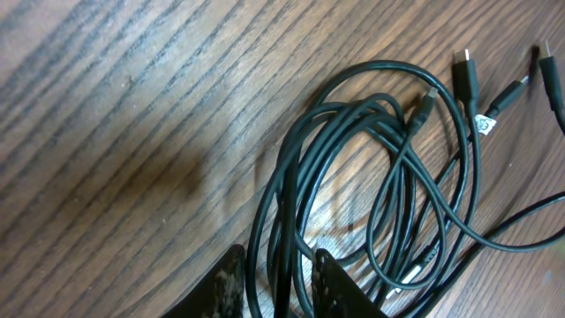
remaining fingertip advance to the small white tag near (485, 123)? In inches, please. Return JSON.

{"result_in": 4.3}

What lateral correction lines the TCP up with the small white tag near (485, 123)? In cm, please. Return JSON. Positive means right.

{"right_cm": 13.5}

